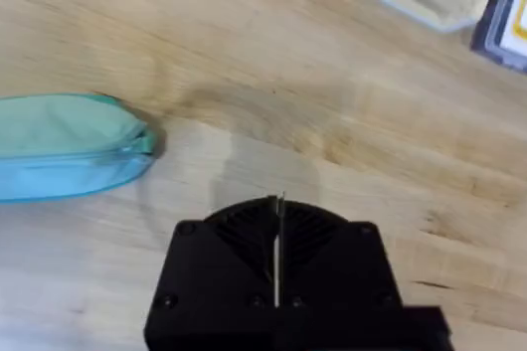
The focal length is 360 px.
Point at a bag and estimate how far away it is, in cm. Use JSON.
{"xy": [45, 149], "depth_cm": 24.7}
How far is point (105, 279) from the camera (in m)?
0.355
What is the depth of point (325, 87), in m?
0.372
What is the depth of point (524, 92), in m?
0.421
